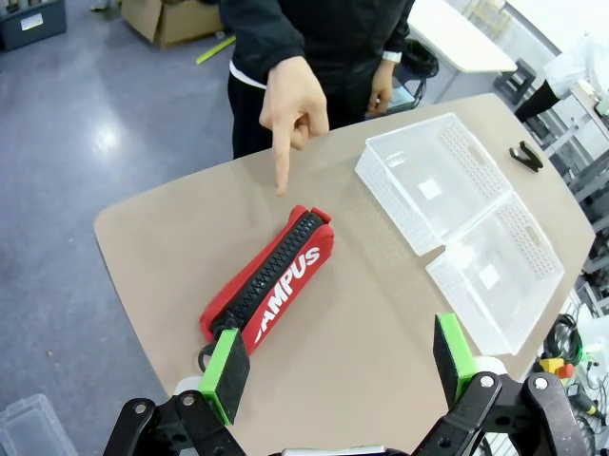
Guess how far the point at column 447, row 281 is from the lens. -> 52.3 cm.
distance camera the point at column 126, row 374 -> 107.8 cm.
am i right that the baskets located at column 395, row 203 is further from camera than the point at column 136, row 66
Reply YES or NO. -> NO.
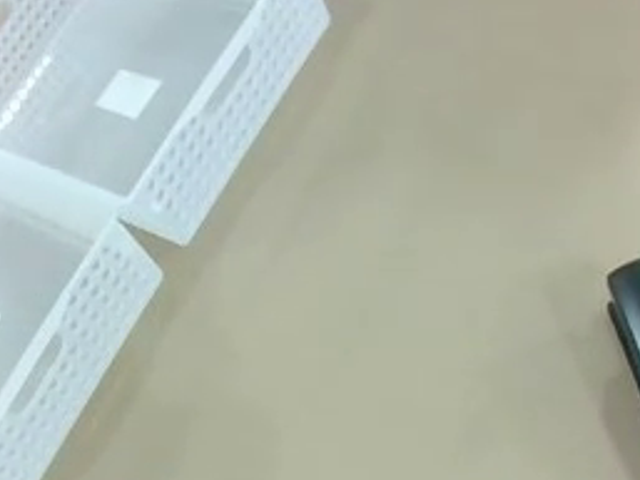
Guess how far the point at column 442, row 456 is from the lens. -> 44.0 cm.
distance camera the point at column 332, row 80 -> 59.3 cm.
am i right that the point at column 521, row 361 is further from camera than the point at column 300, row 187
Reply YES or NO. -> NO.
